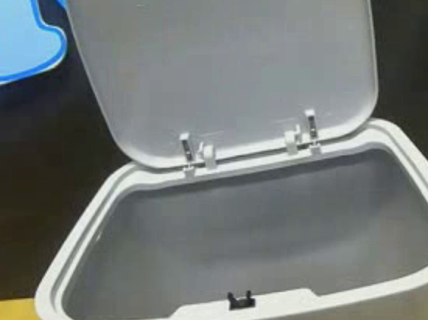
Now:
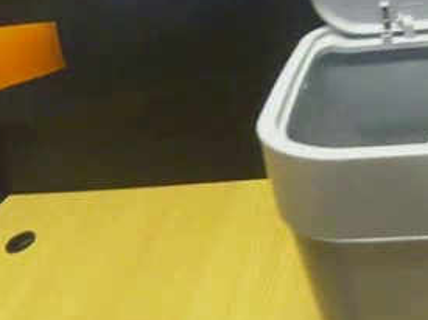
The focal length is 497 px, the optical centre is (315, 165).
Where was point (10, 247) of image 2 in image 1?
out of view
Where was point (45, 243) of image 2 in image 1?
out of view
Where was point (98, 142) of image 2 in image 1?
out of view
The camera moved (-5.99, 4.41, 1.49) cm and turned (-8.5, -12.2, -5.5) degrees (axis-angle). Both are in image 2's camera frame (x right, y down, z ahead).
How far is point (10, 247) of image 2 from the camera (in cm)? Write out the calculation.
Match in image 1: out of view, so can't triangulate
Estimated depth ≈ 56.7 cm
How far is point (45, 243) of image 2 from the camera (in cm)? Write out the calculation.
Match in image 1: out of view, so can't triangulate
Estimated depth ≈ 56.6 cm
